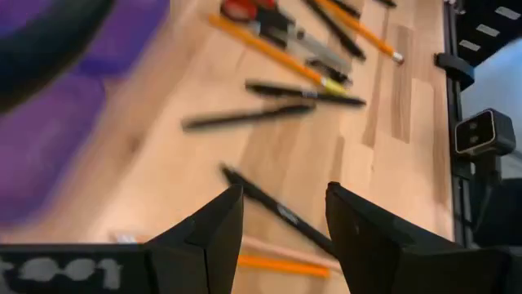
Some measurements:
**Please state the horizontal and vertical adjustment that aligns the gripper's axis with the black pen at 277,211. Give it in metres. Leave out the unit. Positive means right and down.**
[0.003, 0.077]

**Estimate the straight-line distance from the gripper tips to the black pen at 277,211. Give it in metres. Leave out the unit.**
0.130

